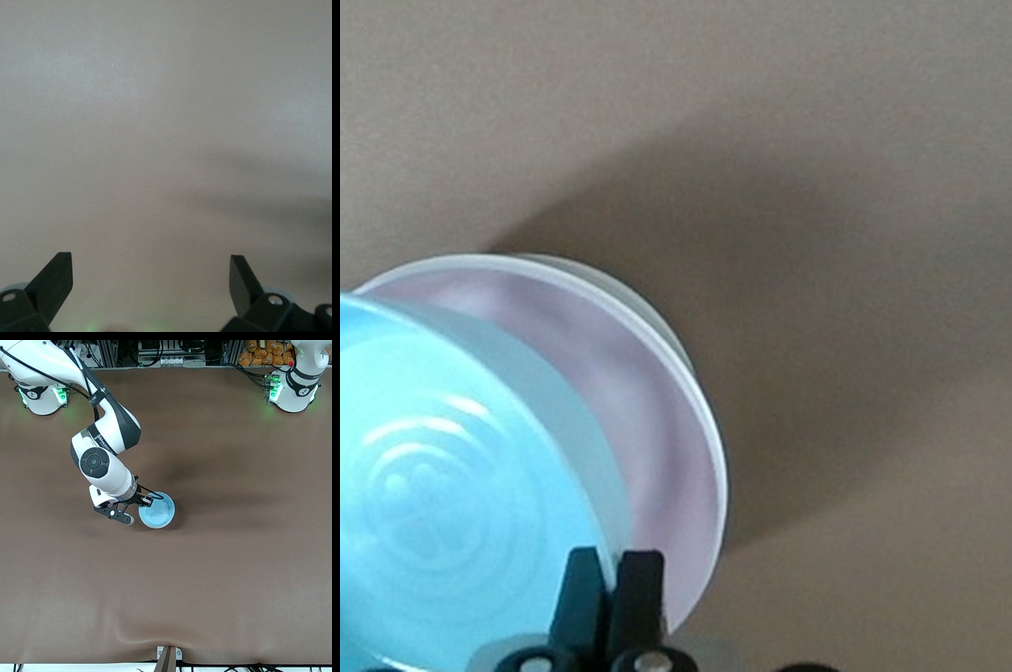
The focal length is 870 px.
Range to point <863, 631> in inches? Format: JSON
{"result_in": 10.7}
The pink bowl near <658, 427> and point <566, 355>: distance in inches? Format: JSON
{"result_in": 1.2}
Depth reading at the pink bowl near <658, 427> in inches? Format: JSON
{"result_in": 9.2}
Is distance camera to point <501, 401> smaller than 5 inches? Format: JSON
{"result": false}
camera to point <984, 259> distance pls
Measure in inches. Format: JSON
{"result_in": 9.1}
